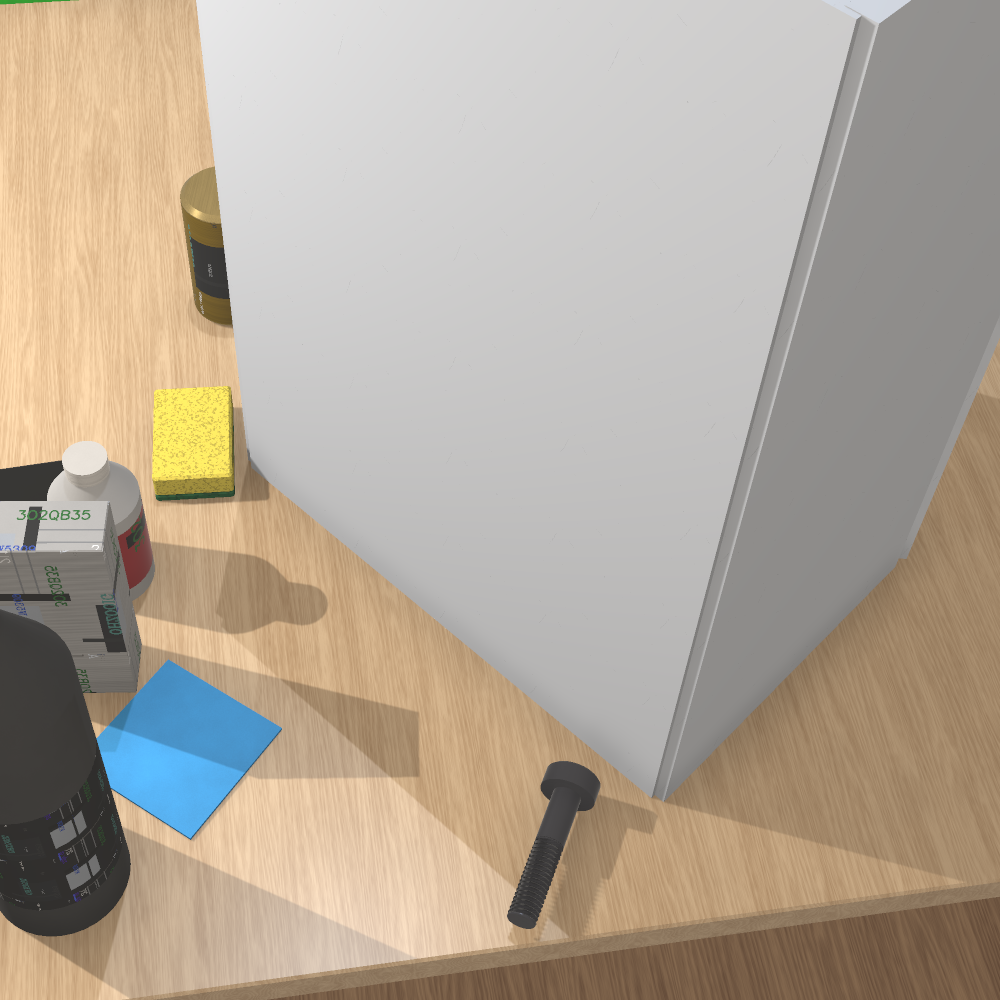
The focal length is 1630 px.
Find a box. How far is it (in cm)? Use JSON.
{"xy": [72, 585], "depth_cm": 103.5}
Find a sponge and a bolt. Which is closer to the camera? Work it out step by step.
Sponge: at (193, 443), depth ≈ 124.5 cm
Bolt: at (552, 836), depth ≈ 105.8 cm
Compare the depths: 105.8 < 124.5
Closer: bolt
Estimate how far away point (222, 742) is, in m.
1.117
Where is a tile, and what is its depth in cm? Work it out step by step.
Pixel: (182, 748)
Edge pixels: (132, 802), (223, 693)
Span in pixels = √((223 - 132)² + (802 - 693)²) = 142 px
Real span ≈ 9.8 cm
Distance = focal length · real span / span in pixels = 1630 · 9.8 / 142 = 112.5 cm
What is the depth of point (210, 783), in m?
1.098
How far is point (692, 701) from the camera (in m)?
1.006
